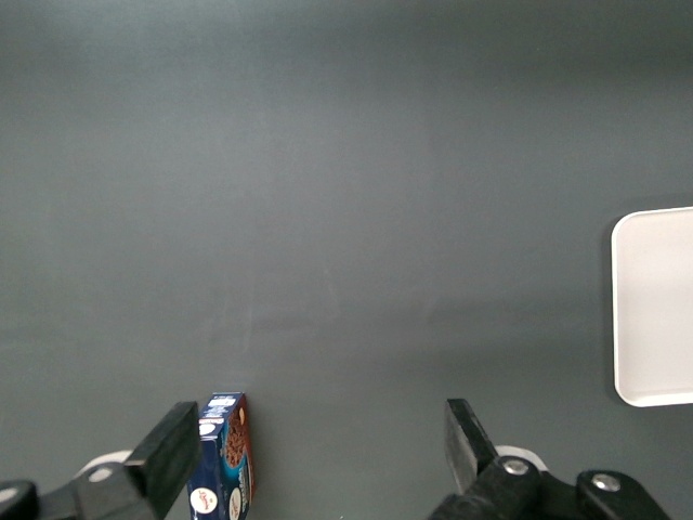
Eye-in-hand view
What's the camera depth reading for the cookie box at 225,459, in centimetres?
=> around 51 centimeters
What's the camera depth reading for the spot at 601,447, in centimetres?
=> around 59 centimeters
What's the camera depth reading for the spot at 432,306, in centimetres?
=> around 57 centimeters
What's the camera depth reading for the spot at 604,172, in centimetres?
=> around 54 centimeters
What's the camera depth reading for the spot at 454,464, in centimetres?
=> around 13 centimeters
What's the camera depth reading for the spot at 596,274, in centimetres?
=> around 56 centimeters
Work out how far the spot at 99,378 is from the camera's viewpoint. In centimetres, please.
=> around 60 centimeters
